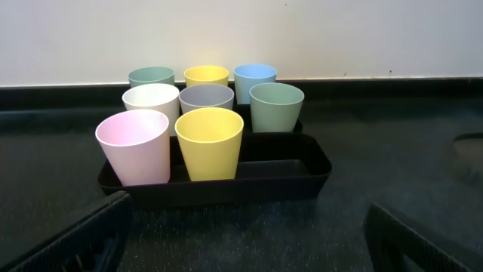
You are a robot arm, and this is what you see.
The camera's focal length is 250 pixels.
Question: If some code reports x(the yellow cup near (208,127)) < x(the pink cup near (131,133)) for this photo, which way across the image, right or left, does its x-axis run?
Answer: Left

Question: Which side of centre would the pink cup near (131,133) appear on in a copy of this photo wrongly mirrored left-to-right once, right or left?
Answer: Right

